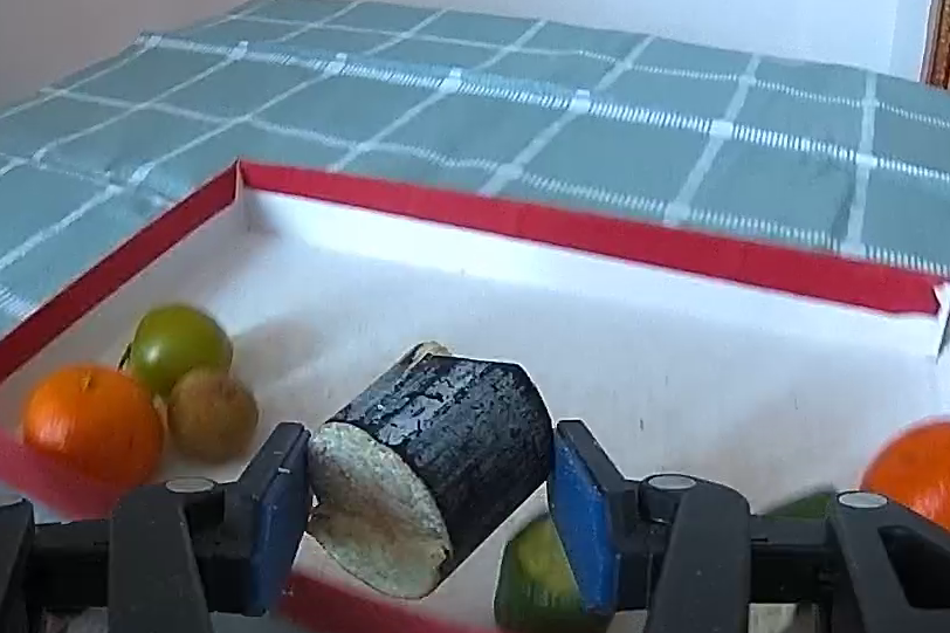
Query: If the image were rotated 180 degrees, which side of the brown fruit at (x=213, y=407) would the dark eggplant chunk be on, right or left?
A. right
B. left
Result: B
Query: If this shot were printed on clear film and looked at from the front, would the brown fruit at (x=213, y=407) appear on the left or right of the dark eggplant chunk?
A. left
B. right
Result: A
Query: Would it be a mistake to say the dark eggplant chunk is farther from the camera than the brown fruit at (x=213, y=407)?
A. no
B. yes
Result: B
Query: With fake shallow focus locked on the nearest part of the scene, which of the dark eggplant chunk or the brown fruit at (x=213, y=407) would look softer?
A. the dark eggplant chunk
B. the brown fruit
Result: B
